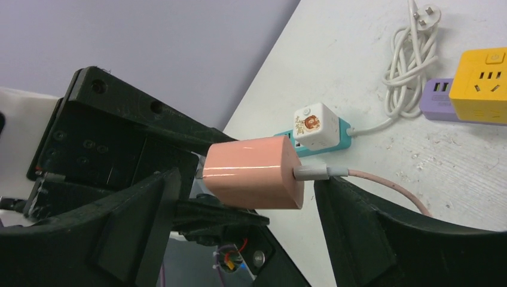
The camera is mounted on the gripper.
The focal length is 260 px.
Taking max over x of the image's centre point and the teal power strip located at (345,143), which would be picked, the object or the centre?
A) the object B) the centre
A
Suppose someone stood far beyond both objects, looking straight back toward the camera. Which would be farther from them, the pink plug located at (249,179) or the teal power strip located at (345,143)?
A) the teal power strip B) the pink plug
B
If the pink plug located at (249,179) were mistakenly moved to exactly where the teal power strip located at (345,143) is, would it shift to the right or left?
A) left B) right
B
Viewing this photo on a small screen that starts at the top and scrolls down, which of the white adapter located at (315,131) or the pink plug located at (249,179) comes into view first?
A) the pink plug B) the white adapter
B
